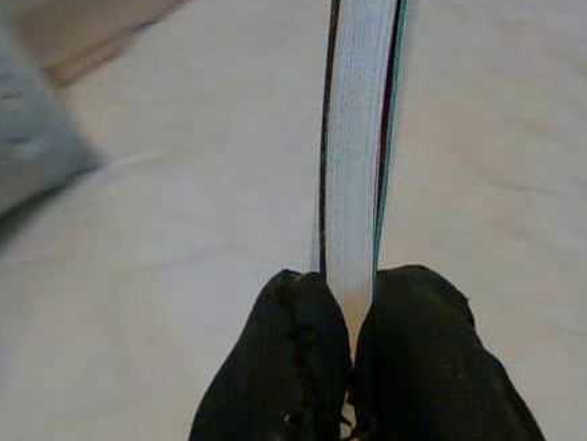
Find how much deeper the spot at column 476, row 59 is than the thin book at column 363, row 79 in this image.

It's 525 mm deeper.

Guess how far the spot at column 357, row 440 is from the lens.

Roughly 76 mm from the viewpoint.

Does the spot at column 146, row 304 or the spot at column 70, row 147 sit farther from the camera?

The spot at column 70, row 147 is the more distant one.

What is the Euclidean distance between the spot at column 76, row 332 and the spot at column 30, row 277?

Close to 61 mm.

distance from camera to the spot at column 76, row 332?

Somewhere near 323 mm.

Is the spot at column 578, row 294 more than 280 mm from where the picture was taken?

yes

